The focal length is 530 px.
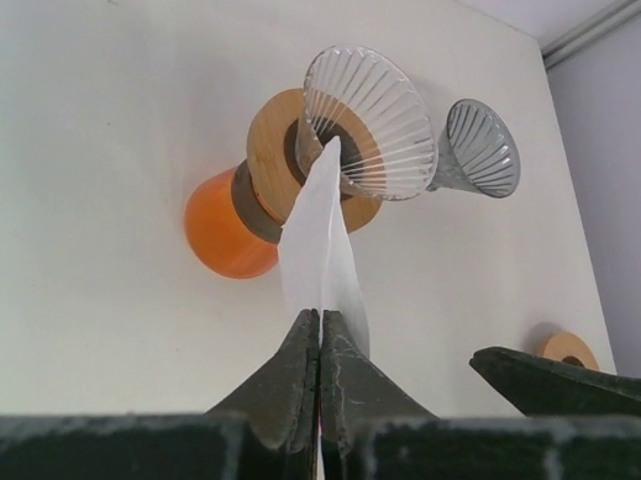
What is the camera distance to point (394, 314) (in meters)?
0.525

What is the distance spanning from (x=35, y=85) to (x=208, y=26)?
0.173 metres

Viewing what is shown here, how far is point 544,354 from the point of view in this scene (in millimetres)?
610

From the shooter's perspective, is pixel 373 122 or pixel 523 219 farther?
pixel 523 219

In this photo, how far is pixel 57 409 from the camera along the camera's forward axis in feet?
1.120

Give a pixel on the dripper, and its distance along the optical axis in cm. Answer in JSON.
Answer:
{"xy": [369, 124], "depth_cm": 33.2}

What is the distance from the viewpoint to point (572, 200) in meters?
0.777

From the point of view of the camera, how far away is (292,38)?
0.560 m

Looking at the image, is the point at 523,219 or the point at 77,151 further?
the point at 523,219

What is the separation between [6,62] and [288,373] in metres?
0.402

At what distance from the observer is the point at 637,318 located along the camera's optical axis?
0.746 metres

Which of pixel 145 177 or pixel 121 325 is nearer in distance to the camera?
pixel 121 325

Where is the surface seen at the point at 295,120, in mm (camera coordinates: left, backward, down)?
(15, -336, -75)

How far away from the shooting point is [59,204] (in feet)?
1.254

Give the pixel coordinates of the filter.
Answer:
(319, 244)

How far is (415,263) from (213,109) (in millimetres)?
256

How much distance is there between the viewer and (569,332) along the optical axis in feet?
2.224

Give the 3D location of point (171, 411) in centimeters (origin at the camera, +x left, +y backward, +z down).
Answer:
(10.8, -37.9, 12.4)

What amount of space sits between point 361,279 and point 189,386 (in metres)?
0.196
